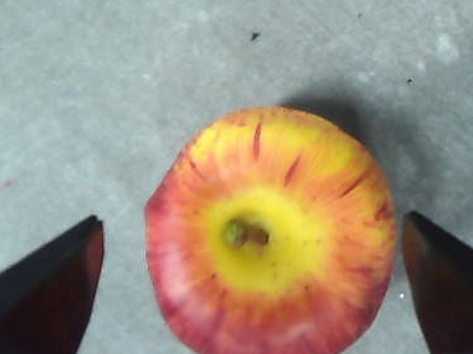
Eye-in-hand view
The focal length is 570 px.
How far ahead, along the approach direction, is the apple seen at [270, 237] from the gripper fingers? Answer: 1.7 centimeters
